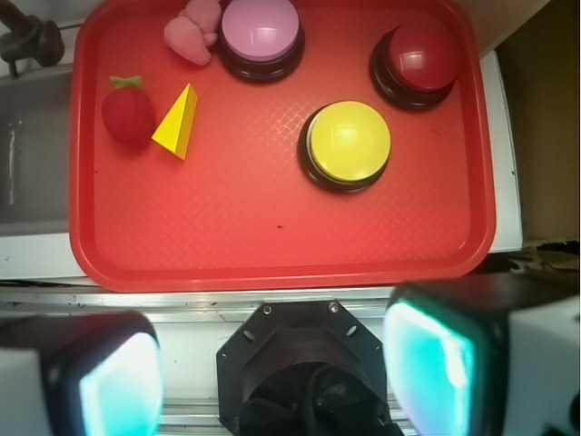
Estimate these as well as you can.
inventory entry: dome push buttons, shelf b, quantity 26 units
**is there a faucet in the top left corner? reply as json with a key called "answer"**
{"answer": "yes"}

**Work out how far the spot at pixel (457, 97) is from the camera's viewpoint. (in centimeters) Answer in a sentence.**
From where the picture was taken, the spot at pixel (457, 97) is about 30.0 cm away.

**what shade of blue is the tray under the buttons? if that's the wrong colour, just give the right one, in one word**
red

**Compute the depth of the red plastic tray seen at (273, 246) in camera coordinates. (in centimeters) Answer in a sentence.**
The photo places the red plastic tray seen at (273, 246) at a depth of 29.1 cm.

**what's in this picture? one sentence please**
a red tray holds three dome push buttons in pink, red and yellow, along with a yellow wedge, a red toy fruit with a green top and a small pink object, with black gripper parts along the bottom.

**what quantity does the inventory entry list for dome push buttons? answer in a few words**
26 units

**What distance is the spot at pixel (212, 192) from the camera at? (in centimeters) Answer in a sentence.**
In this image, the depth of the spot at pixel (212, 192) is roughly 29.1 cm.

